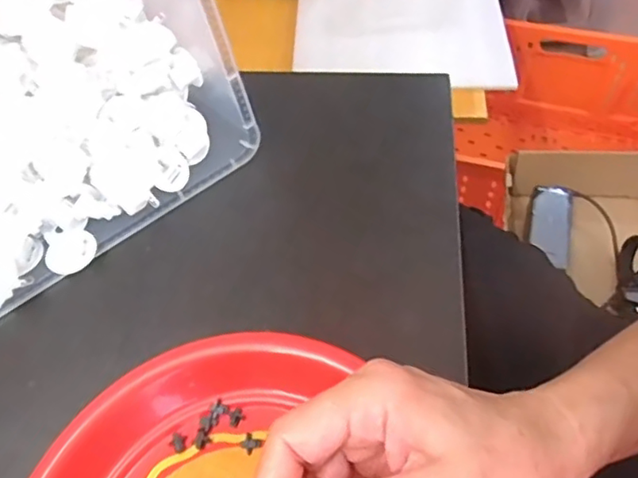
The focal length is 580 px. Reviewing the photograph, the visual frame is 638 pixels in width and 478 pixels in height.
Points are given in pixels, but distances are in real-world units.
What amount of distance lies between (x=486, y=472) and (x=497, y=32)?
2.464ft

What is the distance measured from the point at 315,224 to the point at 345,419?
20.4 centimetres

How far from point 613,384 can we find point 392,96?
0.285 meters

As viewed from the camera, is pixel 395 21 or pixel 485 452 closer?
pixel 485 452

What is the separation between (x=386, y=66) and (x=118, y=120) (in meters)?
0.542

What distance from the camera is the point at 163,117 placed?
1.386 feet

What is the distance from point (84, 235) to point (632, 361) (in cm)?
33.9

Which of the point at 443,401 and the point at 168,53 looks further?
the point at 168,53

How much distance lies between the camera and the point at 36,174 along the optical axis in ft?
1.309

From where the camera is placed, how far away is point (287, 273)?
405 mm

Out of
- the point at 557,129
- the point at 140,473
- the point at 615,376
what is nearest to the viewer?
the point at 615,376

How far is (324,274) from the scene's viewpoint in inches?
15.75

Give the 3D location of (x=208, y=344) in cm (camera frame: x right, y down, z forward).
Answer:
(-6.4, 5.9, 34.8)

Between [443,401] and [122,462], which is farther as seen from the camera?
[122,462]

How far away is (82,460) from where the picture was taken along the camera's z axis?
328mm

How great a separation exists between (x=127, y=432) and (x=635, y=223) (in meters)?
0.748

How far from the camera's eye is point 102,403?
13.24 inches

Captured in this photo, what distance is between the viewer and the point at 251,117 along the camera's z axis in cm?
41.9

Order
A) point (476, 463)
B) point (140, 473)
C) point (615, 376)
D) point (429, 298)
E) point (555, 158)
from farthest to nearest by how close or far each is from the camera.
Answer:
point (555, 158)
point (429, 298)
point (140, 473)
point (615, 376)
point (476, 463)

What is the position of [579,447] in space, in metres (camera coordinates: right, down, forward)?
(0.104, 0.082, 0.243)

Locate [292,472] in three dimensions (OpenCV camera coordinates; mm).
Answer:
(-10, 88, 235)

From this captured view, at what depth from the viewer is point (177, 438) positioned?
0.340 metres

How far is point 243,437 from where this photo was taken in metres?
0.338
